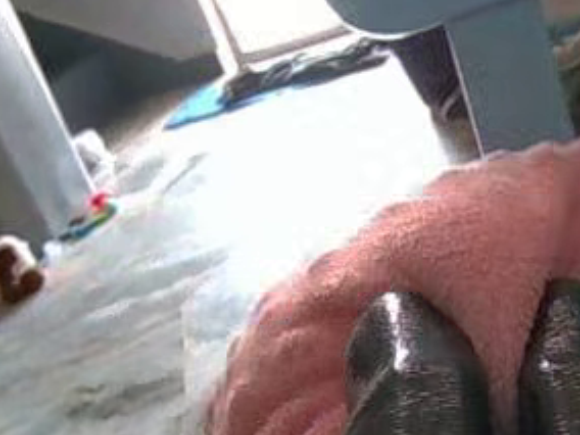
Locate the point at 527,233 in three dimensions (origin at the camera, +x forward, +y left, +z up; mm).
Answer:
(100, -29, -2)

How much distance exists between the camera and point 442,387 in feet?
0.23

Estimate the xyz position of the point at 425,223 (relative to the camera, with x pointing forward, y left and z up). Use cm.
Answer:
(10.4, -1.7, -0.1)

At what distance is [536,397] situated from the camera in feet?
0.23

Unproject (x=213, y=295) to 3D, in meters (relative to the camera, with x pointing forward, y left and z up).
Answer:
(1.371, 0.120, -0.127)

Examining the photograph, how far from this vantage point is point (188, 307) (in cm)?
135.9

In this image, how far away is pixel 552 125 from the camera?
1.316 ft

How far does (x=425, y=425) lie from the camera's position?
0.07 meters

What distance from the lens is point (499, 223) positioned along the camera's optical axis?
0.330ft

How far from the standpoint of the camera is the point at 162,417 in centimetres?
109.3

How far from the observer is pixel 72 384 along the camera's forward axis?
126.5 cm

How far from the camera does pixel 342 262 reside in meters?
0.12
